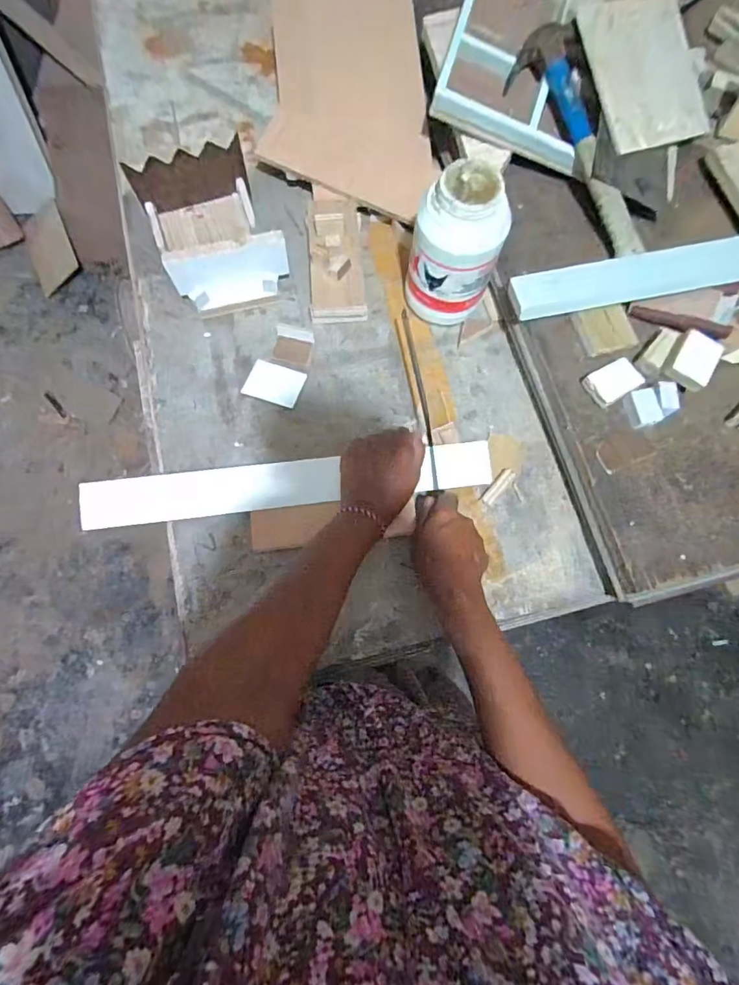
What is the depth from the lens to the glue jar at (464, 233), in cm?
52.0
